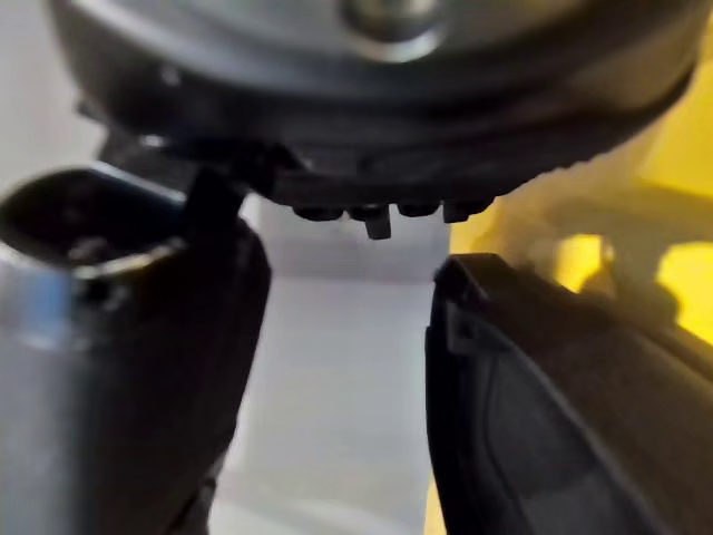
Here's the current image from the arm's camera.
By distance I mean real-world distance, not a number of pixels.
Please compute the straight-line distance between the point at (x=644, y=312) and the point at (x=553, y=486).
Approximately 0.045 metres
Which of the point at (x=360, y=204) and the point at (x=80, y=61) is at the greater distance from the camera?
The point at (x=360, y=204)
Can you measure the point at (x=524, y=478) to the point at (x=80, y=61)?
Approximately 0.096 metres
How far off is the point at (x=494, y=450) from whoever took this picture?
Approximately 0.075 metres
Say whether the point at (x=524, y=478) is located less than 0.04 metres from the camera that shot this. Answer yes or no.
No
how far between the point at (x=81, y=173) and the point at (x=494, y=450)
Approximately 0.090 metres
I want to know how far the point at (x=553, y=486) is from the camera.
Approximately 0.057 metres
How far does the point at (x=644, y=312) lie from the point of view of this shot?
Approximately 0.076 metres
